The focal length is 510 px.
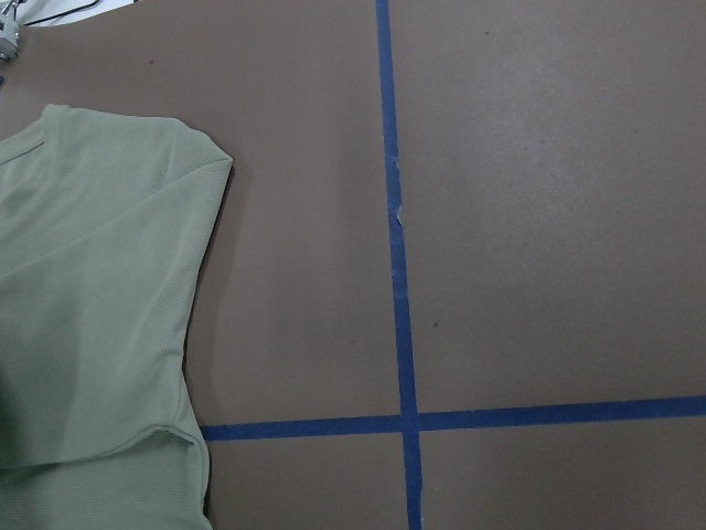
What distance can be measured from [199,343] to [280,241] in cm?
9.3

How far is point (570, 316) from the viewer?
298 mm

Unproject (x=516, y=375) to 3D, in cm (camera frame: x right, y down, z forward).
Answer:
(9.4, 6.5, 29.6)

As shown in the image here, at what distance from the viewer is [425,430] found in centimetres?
30.2

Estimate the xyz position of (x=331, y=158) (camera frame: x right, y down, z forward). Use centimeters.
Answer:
(-1.7, -7.8, 37.8)

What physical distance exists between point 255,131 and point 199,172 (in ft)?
0.18

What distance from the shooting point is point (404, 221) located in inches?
13.62

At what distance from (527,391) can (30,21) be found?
0.59 meters

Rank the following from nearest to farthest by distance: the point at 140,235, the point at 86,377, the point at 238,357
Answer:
the point at 238,357 < the point at 86,377 < the point at 140,235

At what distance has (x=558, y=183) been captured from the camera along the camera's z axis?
0.32 metres

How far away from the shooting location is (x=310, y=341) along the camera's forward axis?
34.0 cm

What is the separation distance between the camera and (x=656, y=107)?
0.32 meters

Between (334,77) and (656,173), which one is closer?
(656,173)

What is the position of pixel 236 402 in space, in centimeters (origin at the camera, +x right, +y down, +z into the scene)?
(-7.9, 9.3, 34.1)

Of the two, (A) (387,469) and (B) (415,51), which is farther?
(B) (415,51)

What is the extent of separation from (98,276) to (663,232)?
15.69 inches

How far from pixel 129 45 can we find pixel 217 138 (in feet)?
0.51

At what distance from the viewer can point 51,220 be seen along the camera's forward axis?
441 millimetres

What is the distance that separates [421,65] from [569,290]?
0.20 metres

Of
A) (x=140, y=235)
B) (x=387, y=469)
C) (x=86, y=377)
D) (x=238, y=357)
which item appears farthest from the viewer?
(x=140, y=235)

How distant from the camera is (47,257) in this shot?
1.397 feet

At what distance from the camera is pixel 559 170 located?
325 millimetres

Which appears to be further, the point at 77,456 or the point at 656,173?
the point at 77,456
